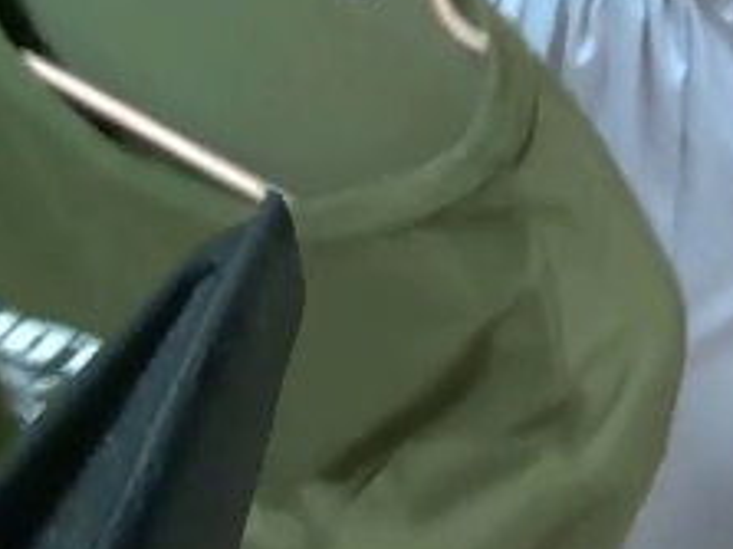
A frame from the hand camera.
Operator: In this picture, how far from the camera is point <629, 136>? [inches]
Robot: Estimated at 20.1 inches.
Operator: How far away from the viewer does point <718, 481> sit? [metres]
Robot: Close to 0.728 metres.
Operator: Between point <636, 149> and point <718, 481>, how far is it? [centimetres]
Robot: It's about 32.0 centimetres.
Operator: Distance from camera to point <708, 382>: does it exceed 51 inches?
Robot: no
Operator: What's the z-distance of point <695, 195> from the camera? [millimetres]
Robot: Estimated at 546 millimetres.
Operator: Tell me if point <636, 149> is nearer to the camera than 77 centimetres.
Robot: yes
